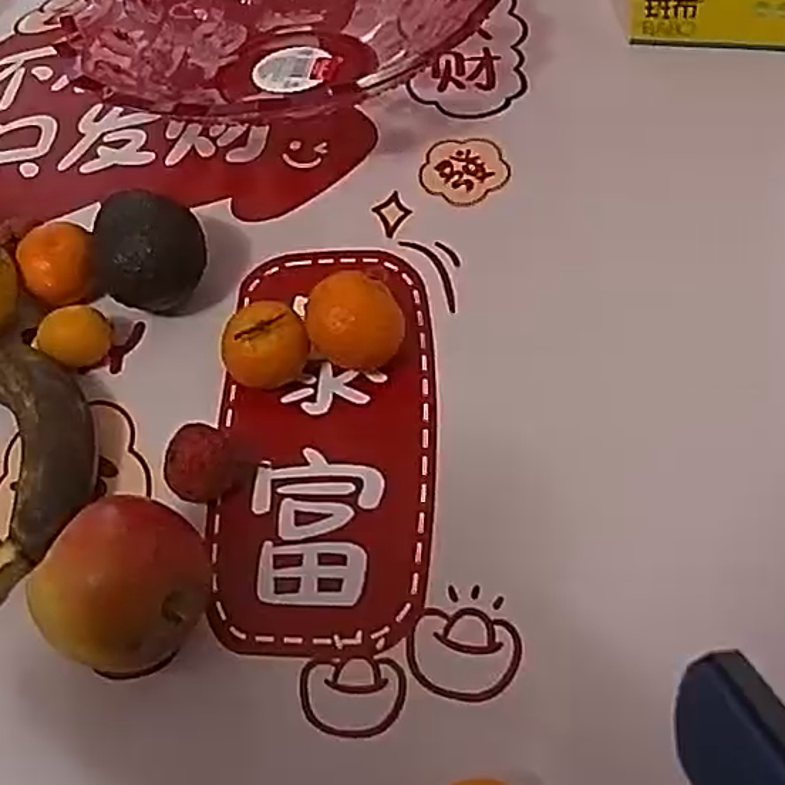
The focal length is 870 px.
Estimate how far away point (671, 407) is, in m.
0.359
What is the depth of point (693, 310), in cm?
38.6
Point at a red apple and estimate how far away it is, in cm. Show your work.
Pixel: (117, 590)
Opposite edges: (70, 656), (177, 513)
Size in pixels = √((177 − 70)² + (656 − 513)²) = 179 px
Actual size ≈ 6.5 cm
Distance from the camera = focal length × actual size ÷ size in pixels = 870 × 6.5 ÷ 179 = 31.6 cm
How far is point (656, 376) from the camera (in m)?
0.369
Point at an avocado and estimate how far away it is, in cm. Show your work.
Pixel: (150, 251)
Opposite edges: (129, 306), (166, 197)
Size in pixels = √((166 − 129)² + (306 − 197)²) = 115 px
Actual size ≈ 5.5 cm
Distance from the camera = focal length × actual size ÷ size in pixels = 870 × 5.5 ÷ 115 = 41.6 cm
